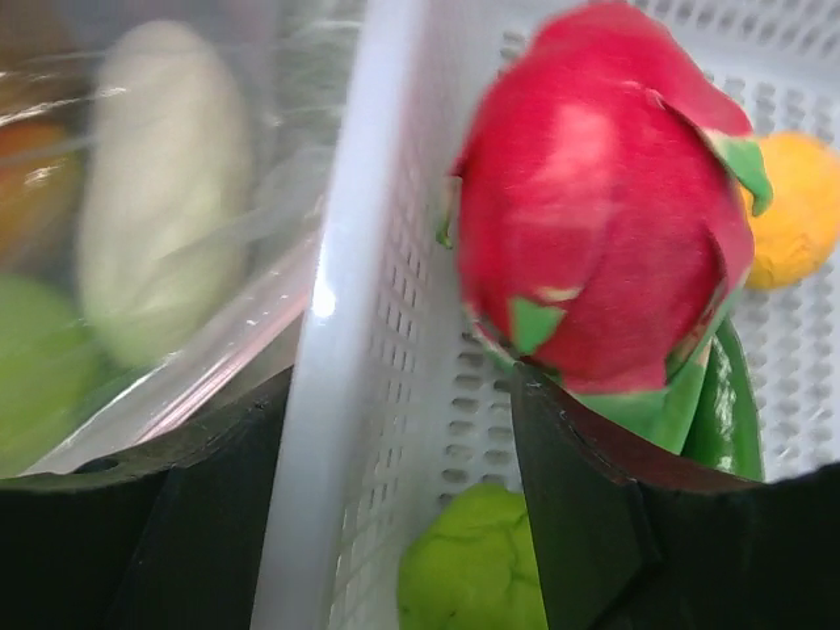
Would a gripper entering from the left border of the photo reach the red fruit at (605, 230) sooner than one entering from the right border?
No.
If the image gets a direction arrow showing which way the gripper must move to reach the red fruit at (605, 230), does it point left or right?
Right.
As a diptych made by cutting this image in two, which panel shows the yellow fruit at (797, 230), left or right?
Right.
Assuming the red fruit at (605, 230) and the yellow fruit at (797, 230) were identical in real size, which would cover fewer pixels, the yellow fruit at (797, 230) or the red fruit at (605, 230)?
The yellow fruit.
